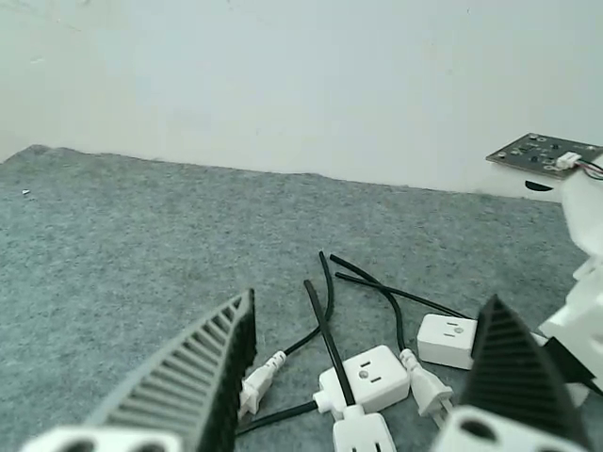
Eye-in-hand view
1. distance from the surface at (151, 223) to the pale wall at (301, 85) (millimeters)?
243 mm
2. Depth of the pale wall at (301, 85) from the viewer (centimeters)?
51.7 cm
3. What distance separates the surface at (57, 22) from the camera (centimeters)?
54.5 cm
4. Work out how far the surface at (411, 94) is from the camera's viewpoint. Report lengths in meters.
0.493 m
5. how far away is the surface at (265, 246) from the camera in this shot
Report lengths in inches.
17.9 in
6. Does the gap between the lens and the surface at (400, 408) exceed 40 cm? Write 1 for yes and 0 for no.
0
